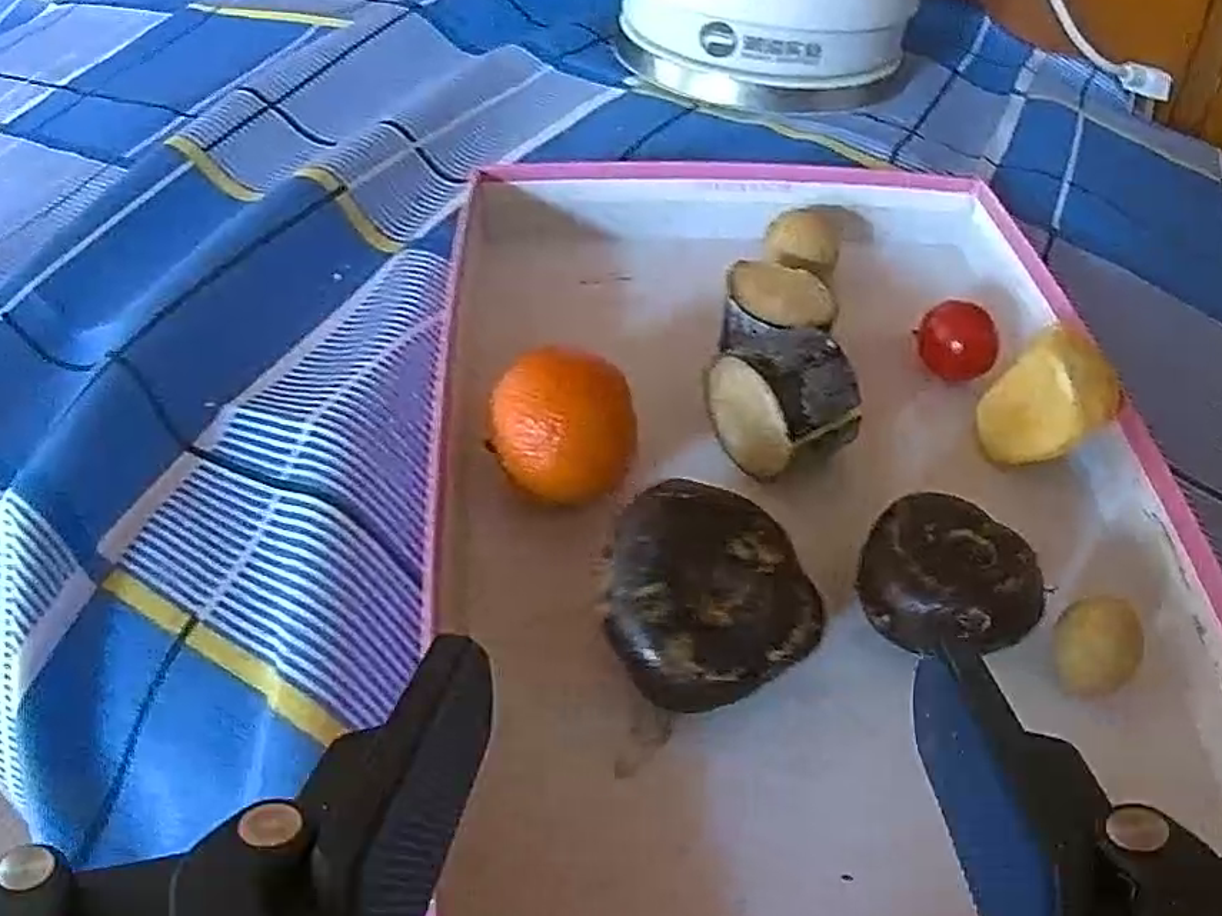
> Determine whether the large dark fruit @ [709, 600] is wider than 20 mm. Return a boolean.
True
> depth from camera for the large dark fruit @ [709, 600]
It's 181 mm away.
